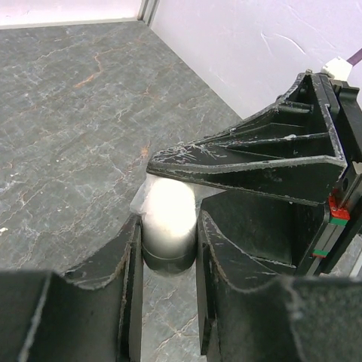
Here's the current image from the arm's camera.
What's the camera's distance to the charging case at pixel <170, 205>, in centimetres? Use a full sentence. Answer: The charging case at pixel <170, 205> sits 12.2 cm from the camera.
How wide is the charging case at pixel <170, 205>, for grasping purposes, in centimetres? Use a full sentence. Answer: From the image, the width of the charging case at pixel <170, 205> is estimated at 2.2 cm.
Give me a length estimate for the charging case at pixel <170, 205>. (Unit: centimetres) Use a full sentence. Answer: In the real world, the longest dimension of the charging case at pixel <170, 205> is about 4.2 cm.
